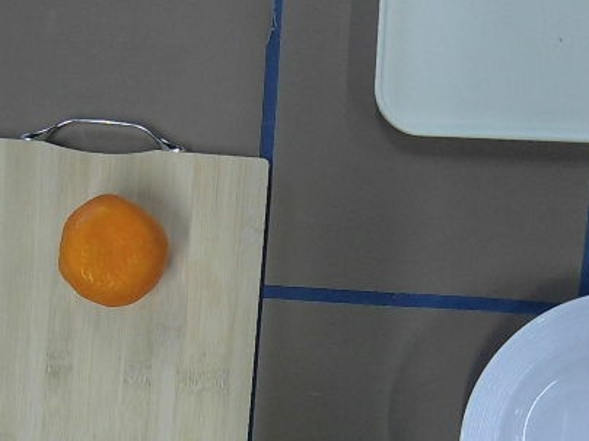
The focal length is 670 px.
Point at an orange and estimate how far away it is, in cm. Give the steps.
Pixel: (114, 243)
Opposite edges: (66, 221), (157, 282)
Span in the image = √((157 - 66)² + (282 - 221)²) = 110 px
True span ≈ 7.0 cm
Distance from the camera = focal length · true span / span in the image = 670 · 7.0 / 110 = 42.6 cm
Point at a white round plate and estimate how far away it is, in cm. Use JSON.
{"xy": [567, 440], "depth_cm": 50.3}
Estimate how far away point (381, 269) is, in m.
0.497
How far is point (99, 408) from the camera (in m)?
0.500
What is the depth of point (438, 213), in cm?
49.3
